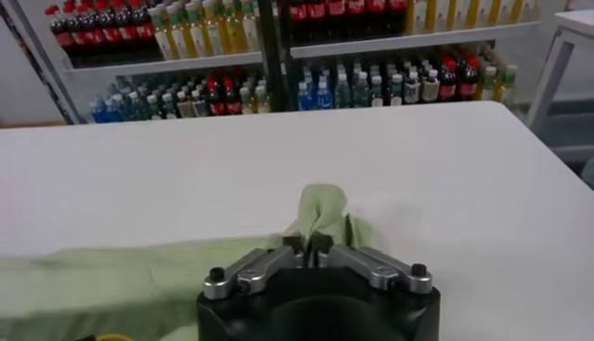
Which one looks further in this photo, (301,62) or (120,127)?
(301,62)

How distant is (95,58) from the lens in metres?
1.30

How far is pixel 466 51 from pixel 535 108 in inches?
15.45

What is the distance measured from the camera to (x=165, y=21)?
1.20 metres

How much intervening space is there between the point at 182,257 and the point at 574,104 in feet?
7.98

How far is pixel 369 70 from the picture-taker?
131.4 centimetres

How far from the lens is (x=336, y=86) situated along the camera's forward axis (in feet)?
4.18

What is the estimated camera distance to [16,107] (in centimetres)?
223.8

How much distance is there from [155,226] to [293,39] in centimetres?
101.2

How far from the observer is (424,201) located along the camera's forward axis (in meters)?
0.35

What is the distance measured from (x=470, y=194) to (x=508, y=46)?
1333 millimetres

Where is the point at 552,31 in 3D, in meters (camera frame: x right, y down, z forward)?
(0.846, -0.481, 1.024)

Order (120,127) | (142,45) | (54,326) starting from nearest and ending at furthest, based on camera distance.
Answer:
(54,326)
(120,127)
(142,45)

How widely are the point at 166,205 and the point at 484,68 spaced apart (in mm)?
1288

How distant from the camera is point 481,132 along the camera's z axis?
44.6cm

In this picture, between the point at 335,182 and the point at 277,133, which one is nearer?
the point at 335,182

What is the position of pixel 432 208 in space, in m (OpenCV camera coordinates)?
(0.146, 0.038, 0.339)

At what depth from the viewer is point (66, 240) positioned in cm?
36.4

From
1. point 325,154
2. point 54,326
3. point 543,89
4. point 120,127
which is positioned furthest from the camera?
point 543,89

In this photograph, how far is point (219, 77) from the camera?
137.8cm

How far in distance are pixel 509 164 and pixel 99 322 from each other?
472 mm

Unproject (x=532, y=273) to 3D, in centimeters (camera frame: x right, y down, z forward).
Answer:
(20.2, 8.7, 26.5)
